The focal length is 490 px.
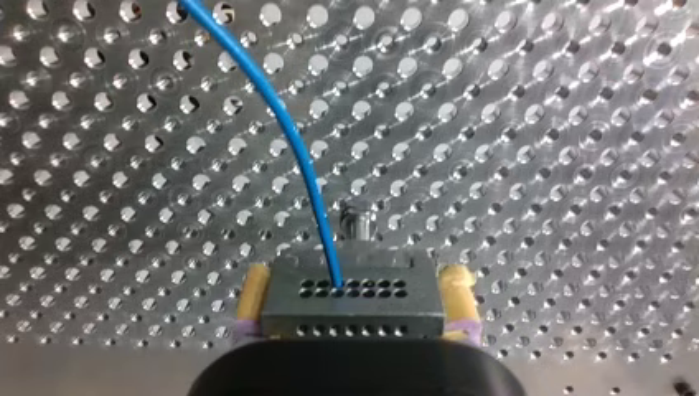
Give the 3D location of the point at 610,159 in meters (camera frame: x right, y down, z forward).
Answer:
(0.125, -0.025, 0.242)

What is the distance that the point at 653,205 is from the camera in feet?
0.825

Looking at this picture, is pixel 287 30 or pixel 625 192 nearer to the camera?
pixel 287 30

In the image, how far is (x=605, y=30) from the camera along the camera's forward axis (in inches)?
8.33

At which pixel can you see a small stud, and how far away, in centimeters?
(355, 223), 25.1 centimeters

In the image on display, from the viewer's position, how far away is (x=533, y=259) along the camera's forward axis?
269 millimetres

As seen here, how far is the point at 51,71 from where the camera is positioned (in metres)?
0.226

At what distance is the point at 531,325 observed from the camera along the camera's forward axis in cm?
29.0

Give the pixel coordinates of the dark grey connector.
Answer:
[350, 302]

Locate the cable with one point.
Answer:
(299, 144)

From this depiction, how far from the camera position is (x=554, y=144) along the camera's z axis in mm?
237

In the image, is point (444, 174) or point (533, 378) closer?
point (444, 174)

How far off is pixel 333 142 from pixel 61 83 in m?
0.127

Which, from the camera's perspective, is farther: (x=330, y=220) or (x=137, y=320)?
(x=137, y=320)

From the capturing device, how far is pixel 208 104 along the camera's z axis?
231mm

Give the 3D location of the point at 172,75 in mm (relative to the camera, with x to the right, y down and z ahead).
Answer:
(-81, -62, 225)

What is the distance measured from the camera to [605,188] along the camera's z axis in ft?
0.813

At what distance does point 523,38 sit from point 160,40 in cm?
15.8

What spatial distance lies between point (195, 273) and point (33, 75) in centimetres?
12.3

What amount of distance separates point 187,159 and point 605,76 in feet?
0.650
